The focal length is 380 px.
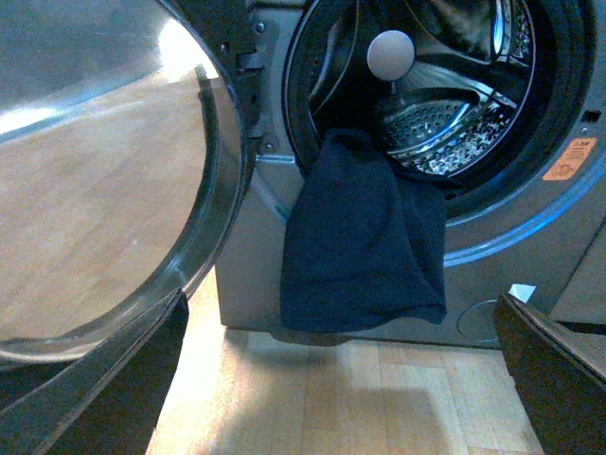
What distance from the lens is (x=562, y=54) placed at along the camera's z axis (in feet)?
1.503

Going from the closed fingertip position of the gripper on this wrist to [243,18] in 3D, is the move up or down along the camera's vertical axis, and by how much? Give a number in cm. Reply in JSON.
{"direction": "up", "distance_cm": 24.4}

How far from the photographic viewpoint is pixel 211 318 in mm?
759

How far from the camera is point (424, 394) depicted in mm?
654

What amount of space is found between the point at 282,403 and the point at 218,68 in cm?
52.4

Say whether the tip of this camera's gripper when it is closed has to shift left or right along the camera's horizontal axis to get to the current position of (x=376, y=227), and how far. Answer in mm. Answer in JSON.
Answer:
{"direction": "right", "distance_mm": 92}

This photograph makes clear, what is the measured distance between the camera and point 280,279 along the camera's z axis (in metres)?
0.605

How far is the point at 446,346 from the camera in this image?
0.736 m

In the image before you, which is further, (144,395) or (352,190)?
(352,190)

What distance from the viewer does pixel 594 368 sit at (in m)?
0.070

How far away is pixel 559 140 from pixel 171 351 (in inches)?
22.56

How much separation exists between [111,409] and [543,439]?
89 millimetres

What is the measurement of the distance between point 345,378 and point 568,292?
397 millimetres

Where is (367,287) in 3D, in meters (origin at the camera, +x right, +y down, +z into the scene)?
(0.091, 0.076, 0.527)

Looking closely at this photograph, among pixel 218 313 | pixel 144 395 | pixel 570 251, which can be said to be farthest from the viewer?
pixel 218 313

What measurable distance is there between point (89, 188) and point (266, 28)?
10.19 inches

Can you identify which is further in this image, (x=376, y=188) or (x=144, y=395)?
(x=376, y=188)

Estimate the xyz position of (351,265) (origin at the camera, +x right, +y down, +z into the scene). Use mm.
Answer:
(68, 46, 525)

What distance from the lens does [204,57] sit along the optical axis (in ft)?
1.122

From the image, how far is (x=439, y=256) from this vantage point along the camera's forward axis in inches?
21.64

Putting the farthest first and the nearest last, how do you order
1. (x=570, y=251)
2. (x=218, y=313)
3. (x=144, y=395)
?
(x=218, y=313) > (x=570, y=251) > (x=144, y=395)

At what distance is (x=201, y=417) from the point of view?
609 millimetres

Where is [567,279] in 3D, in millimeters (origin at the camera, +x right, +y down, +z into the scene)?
(421, 74, 594)

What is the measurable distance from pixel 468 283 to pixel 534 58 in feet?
1.087

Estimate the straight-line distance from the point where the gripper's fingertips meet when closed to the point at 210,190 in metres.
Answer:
0.370

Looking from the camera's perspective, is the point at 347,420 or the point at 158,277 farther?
the point at 347,420

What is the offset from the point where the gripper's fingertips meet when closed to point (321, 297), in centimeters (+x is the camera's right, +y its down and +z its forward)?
(1.6, 7.3, 43.8)
